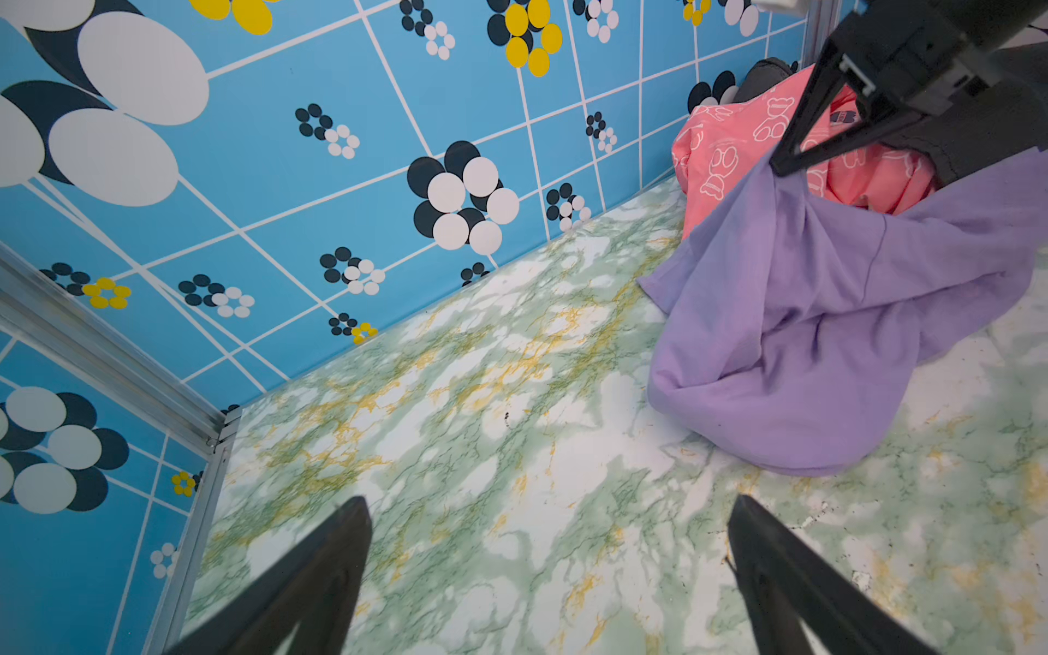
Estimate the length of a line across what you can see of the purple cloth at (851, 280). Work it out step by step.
True size ≈ 21.5 cm
Endpoints: (746, 178), (930, 357)
Size in pixels = √((930 − 746)² + (357 − 178)²) = 257 px
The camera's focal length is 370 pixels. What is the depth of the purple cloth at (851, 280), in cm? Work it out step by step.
Depth = focal length × true size / size in pixels = 370 × 21.5 / 257 = 31.0 cm
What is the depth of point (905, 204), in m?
0.384
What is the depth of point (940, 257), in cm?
27.7
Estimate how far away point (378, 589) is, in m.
0.300
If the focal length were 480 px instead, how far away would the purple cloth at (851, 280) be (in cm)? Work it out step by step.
Depth = focal length × true size / size in pixels = 480 × 21.5 / 257 = 40.2 cm
